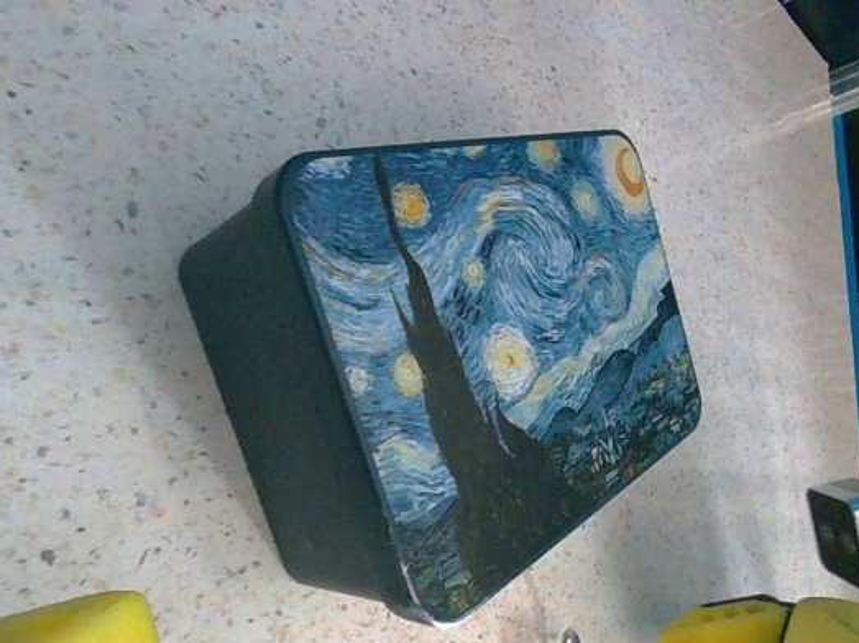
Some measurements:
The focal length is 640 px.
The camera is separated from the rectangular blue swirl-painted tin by 18cm.
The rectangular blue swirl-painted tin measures 13cm across.
